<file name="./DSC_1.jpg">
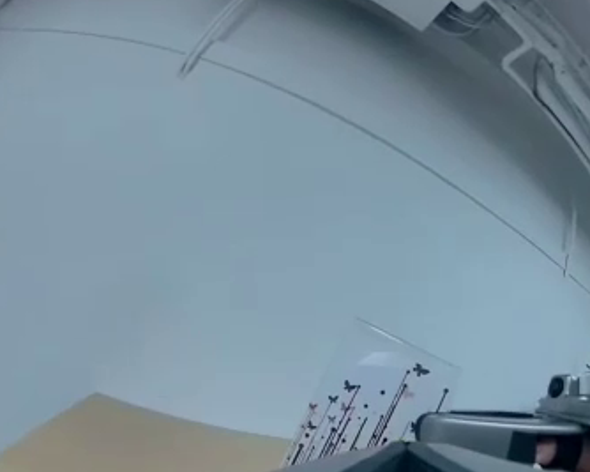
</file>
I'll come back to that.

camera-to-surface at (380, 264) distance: 101.3 cm
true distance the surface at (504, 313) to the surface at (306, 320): 102.1 cm
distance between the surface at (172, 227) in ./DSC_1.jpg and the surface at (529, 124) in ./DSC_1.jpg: 216.3 cm
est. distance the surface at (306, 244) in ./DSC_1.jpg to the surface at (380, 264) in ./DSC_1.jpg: 29.7 cm
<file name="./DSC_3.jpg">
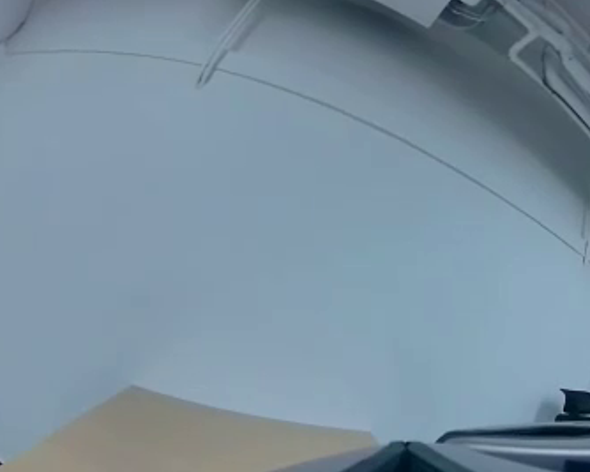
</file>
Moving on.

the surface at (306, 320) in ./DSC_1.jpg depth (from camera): 93.3 cm
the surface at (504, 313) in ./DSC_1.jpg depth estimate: 102.9 cm
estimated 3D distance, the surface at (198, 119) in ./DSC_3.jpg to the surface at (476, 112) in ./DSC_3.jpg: 135.8 cm
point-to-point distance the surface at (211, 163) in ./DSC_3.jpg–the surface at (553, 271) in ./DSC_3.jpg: 181.2 cm
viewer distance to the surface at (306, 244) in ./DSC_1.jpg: 100.1 cm
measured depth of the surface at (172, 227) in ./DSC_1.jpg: 97.2 cm
